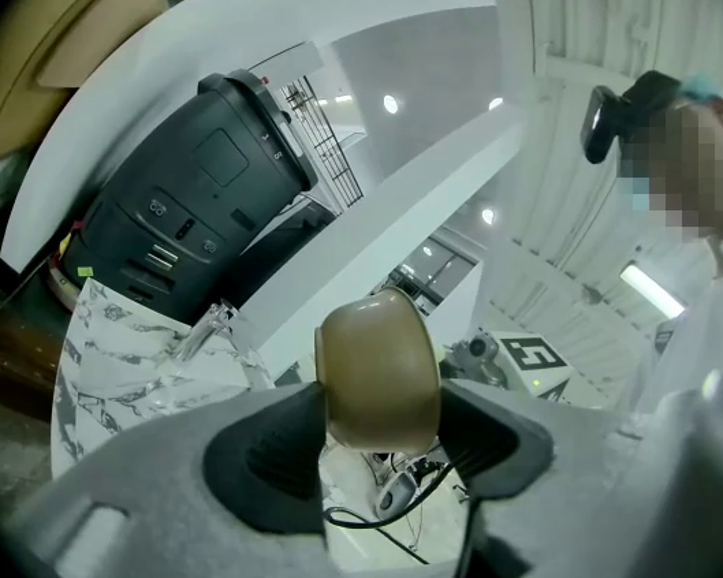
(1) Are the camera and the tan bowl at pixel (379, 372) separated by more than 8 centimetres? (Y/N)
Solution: Y
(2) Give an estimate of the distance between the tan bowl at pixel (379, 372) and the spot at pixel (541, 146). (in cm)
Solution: 195.0 centimetres
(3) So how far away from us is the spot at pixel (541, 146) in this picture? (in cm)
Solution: 100.9 centimetres
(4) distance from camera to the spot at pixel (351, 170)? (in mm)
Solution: 5151 millimetres
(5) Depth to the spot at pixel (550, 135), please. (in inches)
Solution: 35.8 inches
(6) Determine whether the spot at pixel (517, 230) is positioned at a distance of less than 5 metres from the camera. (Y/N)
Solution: Y
